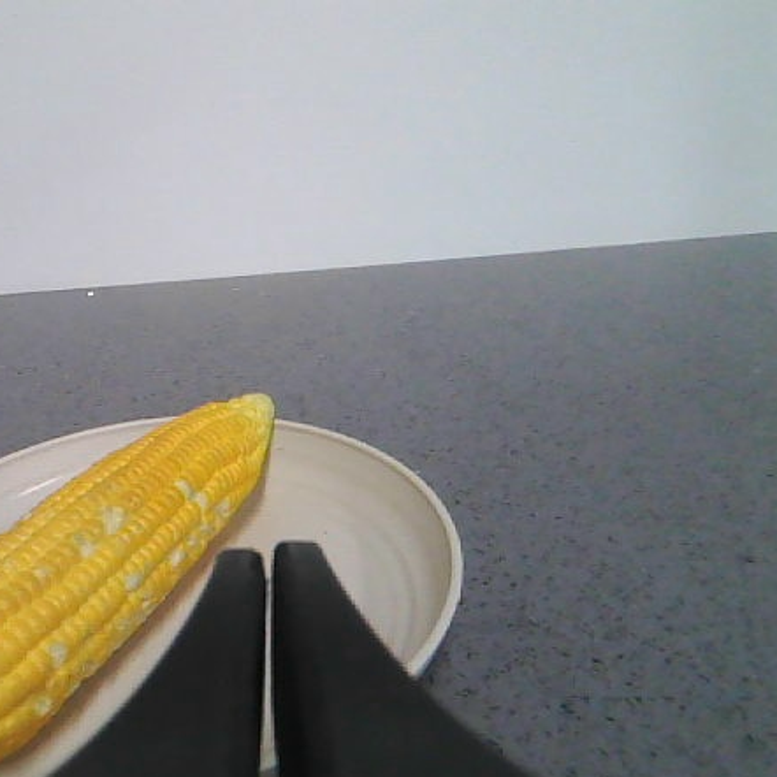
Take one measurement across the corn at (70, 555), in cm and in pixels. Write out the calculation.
Real size ≈ 4.7 cm
Edge pixels: (28, 513), (140, 625)
Apparent size = √((140 − 28)² + (625 − 513)²) = 158 px
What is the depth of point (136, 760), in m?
0.070
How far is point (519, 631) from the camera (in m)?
0.269
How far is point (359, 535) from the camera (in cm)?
30.1
